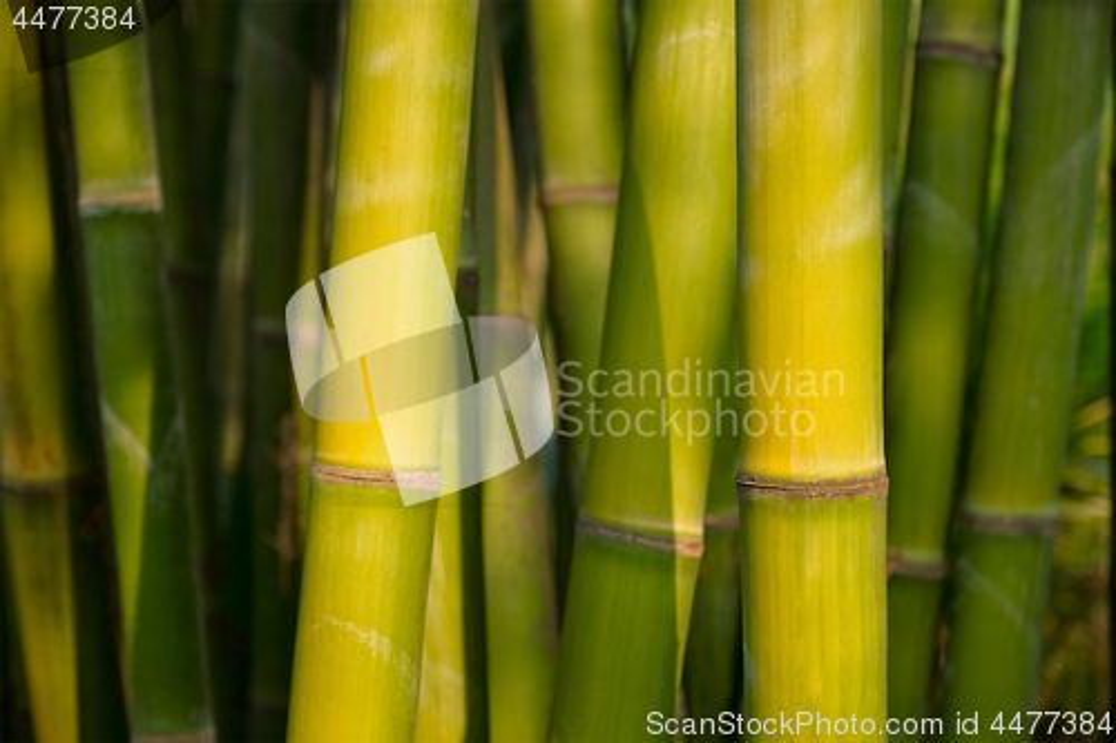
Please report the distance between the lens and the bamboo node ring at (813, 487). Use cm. Around 59.4cm.
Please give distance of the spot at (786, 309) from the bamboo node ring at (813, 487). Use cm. Around 8.4cm.
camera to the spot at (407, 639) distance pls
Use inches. Around 24.8in.
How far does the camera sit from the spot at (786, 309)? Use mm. Around 585mm.
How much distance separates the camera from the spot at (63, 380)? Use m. Around 0.827m.
